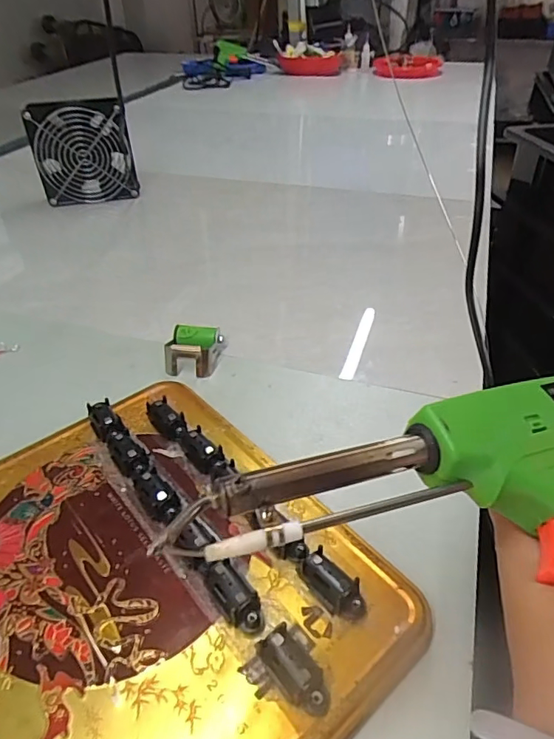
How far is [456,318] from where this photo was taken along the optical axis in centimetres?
44.2

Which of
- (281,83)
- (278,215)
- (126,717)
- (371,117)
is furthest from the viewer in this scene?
(281,83)

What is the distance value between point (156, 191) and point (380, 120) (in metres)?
0.594

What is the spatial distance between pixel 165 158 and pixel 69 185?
0.551m

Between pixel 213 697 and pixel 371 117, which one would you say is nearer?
pixel 213 697

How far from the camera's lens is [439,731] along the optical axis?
0.213 metres

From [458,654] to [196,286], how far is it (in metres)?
0.392

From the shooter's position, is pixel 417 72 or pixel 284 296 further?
pixel 417 72

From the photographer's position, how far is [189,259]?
56.2 centimetres

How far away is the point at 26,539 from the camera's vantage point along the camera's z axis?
26.9cm

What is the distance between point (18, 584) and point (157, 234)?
0.465m

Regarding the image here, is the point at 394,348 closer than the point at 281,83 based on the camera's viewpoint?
Yes

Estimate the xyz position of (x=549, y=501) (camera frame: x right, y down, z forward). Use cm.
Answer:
(9.6, 4.7, 17.8)

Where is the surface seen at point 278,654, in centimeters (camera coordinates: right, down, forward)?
(0.1, 11.9, 21.1)

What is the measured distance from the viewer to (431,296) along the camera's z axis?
1.569 ft

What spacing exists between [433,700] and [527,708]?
0.259 feet

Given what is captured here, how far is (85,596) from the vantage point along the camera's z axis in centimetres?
24.3

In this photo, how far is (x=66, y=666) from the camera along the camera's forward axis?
220mm

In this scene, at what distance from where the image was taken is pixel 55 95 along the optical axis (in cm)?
129.9

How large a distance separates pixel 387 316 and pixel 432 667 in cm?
29.2

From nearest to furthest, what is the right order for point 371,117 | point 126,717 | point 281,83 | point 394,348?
1. point 126,717
2. point 394,348
3. point 371,117
4. point 281,83

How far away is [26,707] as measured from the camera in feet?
0.683

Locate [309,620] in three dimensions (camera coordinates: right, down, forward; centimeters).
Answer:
(1.5, 11.6, 23.3)
